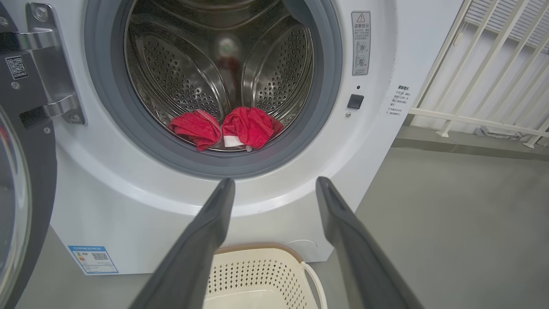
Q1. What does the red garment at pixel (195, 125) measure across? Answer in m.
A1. approximately 0.082 metres

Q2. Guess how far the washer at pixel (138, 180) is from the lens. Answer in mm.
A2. approximately 358 millimetres

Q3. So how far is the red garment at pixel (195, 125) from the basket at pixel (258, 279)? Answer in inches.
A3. approximately 15.8 inches

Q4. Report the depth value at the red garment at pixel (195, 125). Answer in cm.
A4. approximately 39.7 centimetres

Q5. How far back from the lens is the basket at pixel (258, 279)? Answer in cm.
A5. approximately 52.7 centimetres

